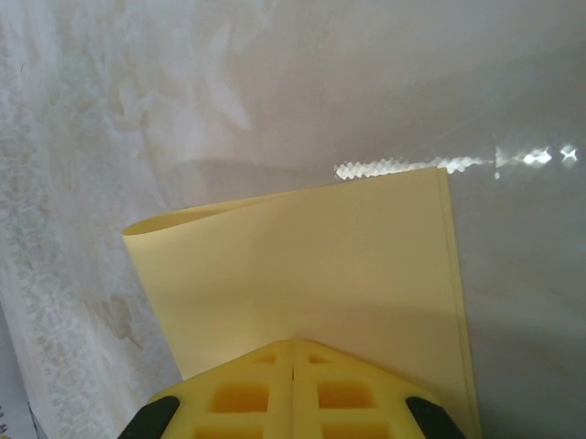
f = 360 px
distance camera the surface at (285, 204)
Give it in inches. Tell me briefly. 3.1 inches, roughly.
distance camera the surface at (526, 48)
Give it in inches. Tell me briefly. 1.9 inches, roughly.
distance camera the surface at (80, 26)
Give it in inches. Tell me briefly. 5.6 inches, roughly.
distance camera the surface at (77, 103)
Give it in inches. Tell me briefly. 6.3 inches, roughly.
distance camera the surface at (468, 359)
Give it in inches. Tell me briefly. 2.5 inches, roughly.
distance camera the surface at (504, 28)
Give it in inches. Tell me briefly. 2.0 inches, roughly.
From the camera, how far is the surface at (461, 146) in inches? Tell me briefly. 2.2 inches, roughly.
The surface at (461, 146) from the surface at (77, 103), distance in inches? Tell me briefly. Looks like 6.6 inches.
